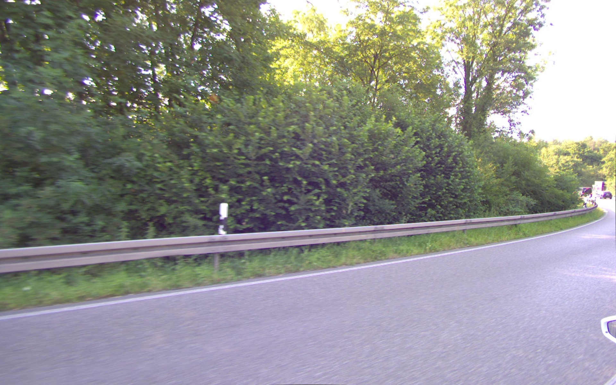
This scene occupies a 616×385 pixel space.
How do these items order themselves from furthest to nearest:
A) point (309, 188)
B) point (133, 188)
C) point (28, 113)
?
point (309, 188) → point (133, 188) → point (28, 113)

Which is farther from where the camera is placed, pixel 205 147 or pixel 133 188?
pixel 205 147

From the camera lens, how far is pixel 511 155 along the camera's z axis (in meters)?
18.9

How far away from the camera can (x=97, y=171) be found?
22.8ft

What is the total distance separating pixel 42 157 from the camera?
18.6 ft

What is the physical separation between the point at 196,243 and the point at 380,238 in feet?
16.1

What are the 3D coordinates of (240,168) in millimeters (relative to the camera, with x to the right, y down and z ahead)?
(-1628, -581, 7347)

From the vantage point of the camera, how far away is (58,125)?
5.47 metres

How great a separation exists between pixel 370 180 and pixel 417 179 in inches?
79.5

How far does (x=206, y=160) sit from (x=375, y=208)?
5411 mm

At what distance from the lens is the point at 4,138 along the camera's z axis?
5667 mm

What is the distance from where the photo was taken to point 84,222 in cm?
654

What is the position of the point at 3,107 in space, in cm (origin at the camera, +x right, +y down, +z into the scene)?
(-571, -156, 587)

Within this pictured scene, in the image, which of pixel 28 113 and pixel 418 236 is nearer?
pixel 28 113

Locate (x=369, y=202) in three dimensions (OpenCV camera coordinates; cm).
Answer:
(184, 23, 993)

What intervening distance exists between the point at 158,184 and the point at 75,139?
5.94 ft

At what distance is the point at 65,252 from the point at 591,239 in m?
14.3

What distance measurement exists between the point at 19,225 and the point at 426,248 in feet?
27.7

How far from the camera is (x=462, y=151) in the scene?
40.2 ft

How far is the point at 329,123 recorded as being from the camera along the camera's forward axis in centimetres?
960

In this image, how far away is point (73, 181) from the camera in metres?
5.66

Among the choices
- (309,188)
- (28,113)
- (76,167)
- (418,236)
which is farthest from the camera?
(418,236)

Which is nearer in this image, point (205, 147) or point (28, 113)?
point (28, 113)
